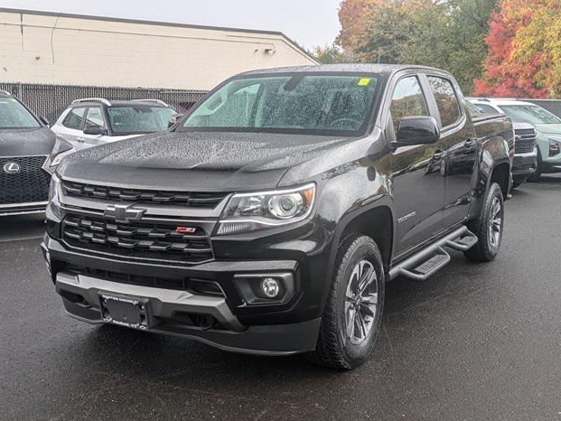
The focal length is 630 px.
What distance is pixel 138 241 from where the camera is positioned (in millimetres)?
3398

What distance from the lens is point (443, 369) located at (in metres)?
3.88

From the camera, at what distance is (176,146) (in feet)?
13.2

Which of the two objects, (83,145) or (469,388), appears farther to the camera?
(83,145)

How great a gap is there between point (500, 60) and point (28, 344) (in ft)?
96.5

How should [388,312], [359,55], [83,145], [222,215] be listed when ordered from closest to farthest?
[222,215]
[388,312]
[83,145]
[359,55]

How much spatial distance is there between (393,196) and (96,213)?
1906mm

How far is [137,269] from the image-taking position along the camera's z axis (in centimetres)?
335

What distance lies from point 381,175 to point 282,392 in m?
1.49

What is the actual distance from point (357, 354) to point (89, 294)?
5.29ft

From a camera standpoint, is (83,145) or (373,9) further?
(373,9)

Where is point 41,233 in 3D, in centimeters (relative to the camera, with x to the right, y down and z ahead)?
(-301, 29, 789)

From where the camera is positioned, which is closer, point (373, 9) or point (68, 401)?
point (68, 401)

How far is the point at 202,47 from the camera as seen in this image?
3106cm

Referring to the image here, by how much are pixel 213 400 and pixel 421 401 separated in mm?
1146

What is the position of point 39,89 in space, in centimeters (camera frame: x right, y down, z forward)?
(-823, -411, 2140)

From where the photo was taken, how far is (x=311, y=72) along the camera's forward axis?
488cm

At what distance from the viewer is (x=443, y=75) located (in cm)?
583

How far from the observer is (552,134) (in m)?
13.1

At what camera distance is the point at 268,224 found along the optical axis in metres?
3.25

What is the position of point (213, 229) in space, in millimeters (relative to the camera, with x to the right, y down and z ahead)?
(-344, 95, 3233)

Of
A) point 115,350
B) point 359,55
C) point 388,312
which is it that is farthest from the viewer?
point 359,55

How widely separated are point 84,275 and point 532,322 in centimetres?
326
